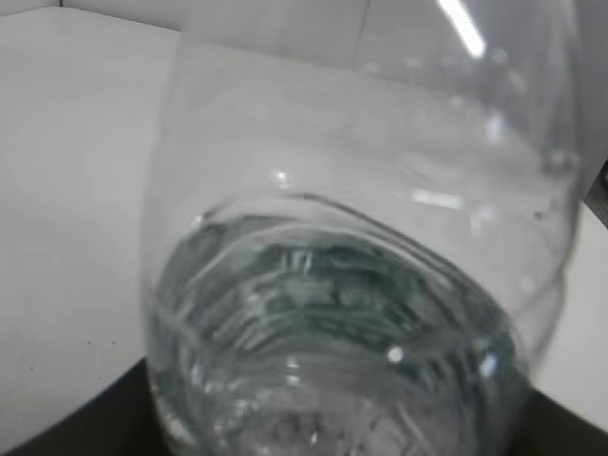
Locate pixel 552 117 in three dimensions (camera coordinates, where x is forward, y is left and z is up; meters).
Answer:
(0.408, -0.215, 0.082)

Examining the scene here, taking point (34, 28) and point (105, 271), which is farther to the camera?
point (34, 28)

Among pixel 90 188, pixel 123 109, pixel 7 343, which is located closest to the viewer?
pixel 7 343

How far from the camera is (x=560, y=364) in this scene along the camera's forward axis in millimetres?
163

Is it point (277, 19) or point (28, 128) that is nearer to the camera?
point (28, 128)

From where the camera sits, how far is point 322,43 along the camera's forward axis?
0.402 m

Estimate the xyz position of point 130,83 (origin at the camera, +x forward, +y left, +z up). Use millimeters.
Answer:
(317, 117, 87)

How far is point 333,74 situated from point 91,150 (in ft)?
0.765

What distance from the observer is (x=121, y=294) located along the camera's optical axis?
0.152 metres

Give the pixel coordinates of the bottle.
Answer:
(361,286)

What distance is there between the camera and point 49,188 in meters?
0.195

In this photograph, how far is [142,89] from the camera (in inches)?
12.27

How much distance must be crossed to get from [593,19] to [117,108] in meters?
0.382

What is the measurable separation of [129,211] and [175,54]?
24.5cm

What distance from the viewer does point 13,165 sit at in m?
0.204

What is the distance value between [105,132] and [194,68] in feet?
0.435

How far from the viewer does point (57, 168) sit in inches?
8.22

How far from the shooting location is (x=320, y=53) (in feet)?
1.325
